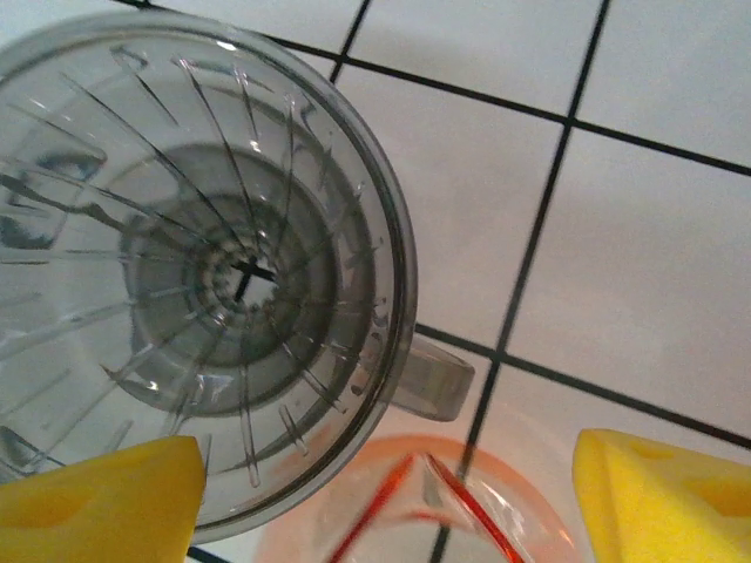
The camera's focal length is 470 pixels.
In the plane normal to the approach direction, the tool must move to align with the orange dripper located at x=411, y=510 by 1 cm to the right and 7 cm down.
